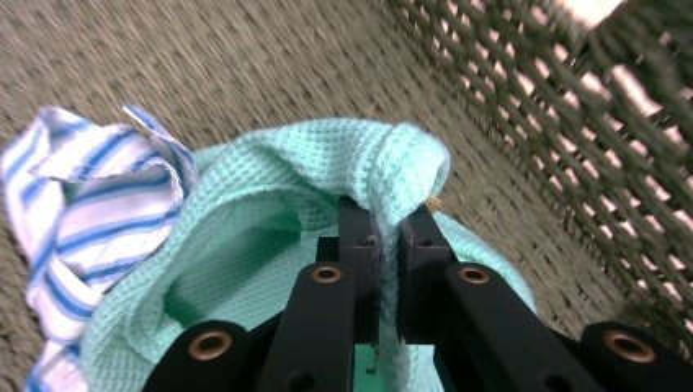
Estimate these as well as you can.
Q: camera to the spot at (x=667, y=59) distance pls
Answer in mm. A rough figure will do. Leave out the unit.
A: 93
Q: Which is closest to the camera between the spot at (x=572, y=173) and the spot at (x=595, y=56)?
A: spot at (x=595, y=56)
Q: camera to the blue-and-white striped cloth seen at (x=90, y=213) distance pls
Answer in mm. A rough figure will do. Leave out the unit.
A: 132
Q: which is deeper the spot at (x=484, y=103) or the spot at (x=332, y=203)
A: spot at (x=484, y=103)
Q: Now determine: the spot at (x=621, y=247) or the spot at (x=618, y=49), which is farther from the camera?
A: spot at (x=621, y=247)
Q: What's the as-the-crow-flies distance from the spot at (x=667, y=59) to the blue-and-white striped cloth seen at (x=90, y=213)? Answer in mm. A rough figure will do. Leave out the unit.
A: 190
